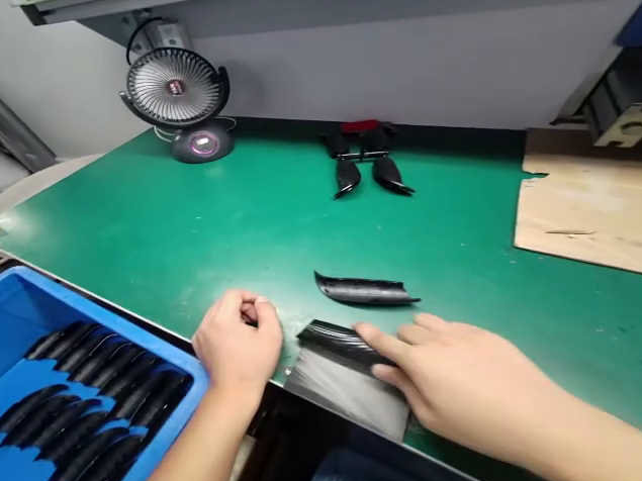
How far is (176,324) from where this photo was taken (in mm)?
367

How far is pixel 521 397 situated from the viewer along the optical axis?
0.26 metres

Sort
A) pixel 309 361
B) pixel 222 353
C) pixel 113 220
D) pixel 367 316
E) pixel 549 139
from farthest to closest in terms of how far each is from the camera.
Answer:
pixel 549 139
pixel 113 220
pixel 367 316
pixel 309 361
pixel 222 353

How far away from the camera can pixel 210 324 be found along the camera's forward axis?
31.1 cm

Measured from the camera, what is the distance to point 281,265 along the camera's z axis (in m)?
0.42

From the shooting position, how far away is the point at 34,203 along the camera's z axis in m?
0.56

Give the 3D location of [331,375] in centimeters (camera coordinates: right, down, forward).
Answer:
(0.5, 16.2, 32.6)

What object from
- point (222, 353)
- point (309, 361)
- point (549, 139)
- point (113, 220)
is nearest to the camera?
point (222, 353)

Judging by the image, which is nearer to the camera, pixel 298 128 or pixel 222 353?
pixel 222 353

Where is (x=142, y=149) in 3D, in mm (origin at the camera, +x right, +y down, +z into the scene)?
(-432, -292, 683)

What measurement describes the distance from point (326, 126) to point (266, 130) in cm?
13.6

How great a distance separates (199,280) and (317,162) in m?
0.35

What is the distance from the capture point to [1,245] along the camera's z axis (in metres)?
0.47

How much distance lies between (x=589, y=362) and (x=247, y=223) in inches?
15.65

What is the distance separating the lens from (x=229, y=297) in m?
0.33

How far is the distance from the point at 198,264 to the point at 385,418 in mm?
287

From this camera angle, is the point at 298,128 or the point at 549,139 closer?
the point at 549,139

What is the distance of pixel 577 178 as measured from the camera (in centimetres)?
54.1

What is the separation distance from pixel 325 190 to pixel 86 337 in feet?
1.79

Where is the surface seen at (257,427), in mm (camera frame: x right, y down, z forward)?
(-108, 391, 554)

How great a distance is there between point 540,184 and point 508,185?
4.2cm

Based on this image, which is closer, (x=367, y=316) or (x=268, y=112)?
(x=367, y=316)

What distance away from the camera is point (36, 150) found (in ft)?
4.38
